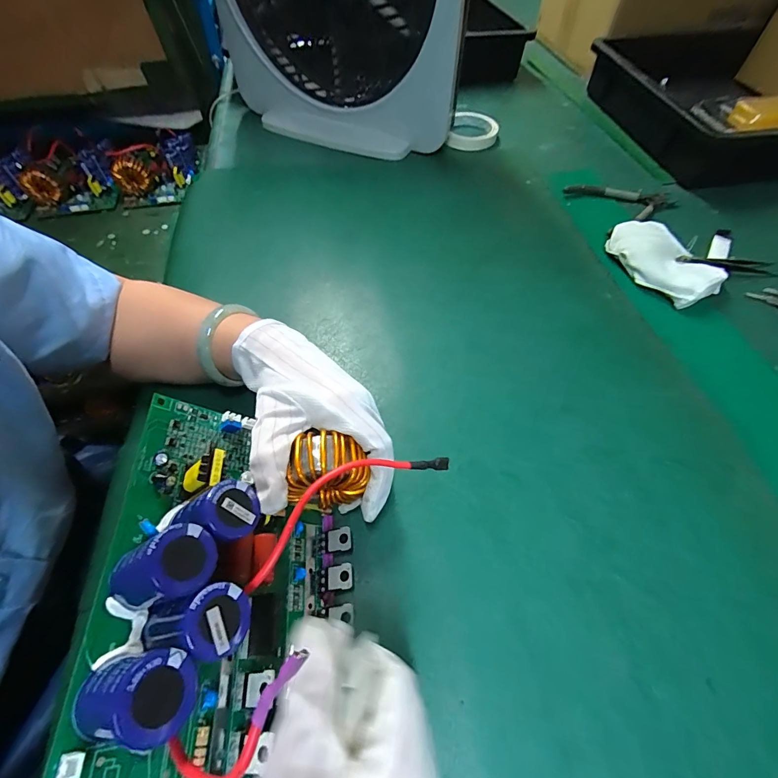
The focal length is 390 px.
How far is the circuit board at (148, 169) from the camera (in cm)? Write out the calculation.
Edge pixels: (109, 167), (200, 167)
Real size ≈ 17.3 cm
Apparent size = 200 - 109 = 91 px
Depth = focal length × real size / apparent size = 390 × 17.3 / 91 = 74.1 cm
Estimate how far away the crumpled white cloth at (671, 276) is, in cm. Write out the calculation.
Edge pixels: (614, 225), (709, 296)
Real size ≈ 13.9 cm
Apparent size = √((709 - 614)² + (296 - 225)²) = 119 px
Depth = focal length × real size / apparent size = 390 × 13.9 / 119 = 45.6 cm
